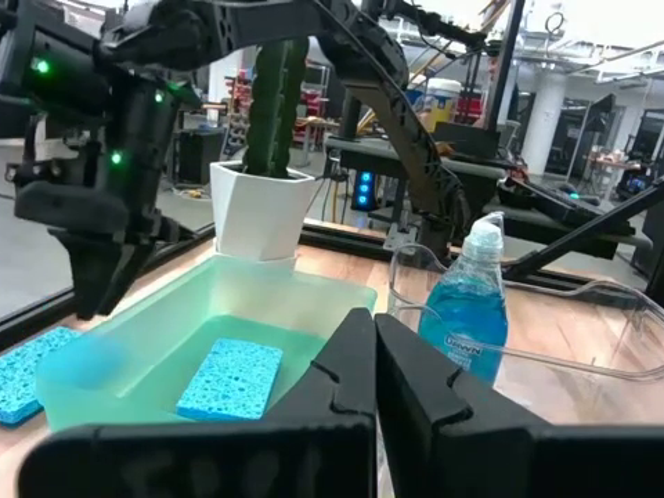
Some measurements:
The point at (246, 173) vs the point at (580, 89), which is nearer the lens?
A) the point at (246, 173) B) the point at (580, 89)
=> A
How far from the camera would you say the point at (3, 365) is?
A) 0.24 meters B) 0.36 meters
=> B
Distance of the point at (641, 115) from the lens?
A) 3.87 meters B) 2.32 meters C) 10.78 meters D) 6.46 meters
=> A
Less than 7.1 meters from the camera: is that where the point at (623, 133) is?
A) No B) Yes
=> B
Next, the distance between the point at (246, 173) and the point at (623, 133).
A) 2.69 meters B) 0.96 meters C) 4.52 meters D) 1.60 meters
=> C
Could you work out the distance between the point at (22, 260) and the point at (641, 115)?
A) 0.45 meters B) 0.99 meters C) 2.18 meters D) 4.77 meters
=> D
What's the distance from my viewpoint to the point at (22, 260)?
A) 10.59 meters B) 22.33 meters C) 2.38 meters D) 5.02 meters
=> C
